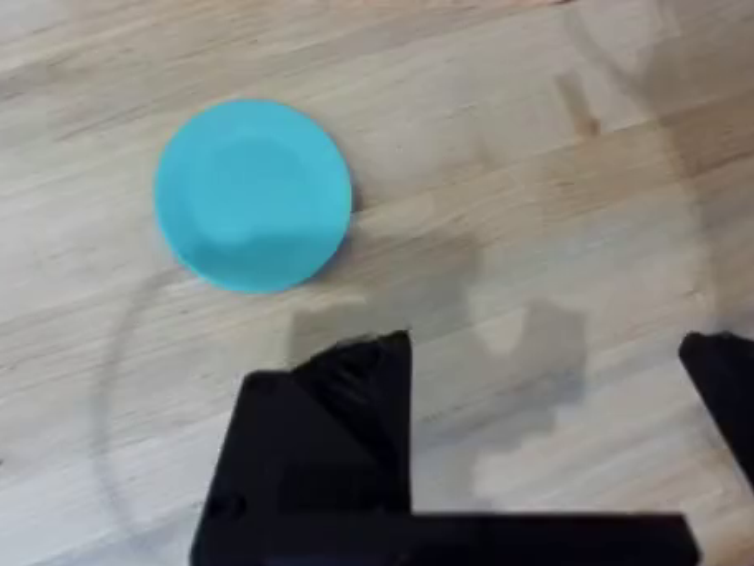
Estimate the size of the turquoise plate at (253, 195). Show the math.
Actual size ~ 11.6 cm
Edges: (155, 196), (353, 196)
Size in pixels = 353 - 155 = 198 px
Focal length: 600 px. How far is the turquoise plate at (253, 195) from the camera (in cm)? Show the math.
Distance from the camera = focal length * actual size / size in pixels = 600 * 11.6 / 198 = 35.2 cm
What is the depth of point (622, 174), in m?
0.403
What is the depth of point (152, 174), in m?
0.359
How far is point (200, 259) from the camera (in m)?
0.357
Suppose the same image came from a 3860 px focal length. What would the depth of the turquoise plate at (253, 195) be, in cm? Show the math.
Distance from the camera = focal length * actual size / size in pixels = 3860 * 11.6 / 198 = 226.1 cm
